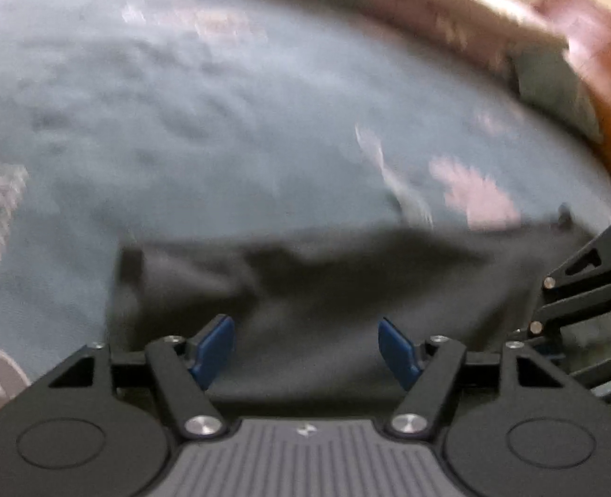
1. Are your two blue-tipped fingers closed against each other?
No, they're apart
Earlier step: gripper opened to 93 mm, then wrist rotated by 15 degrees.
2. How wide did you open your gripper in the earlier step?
93 mm
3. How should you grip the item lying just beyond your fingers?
Pinch a fold gently and lift slowly
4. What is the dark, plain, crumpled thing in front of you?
It is a piece of dark fabric, possibly a garment.
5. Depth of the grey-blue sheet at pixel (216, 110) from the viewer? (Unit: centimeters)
30 centimeters
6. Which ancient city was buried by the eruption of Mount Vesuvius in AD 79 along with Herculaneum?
Pompeii
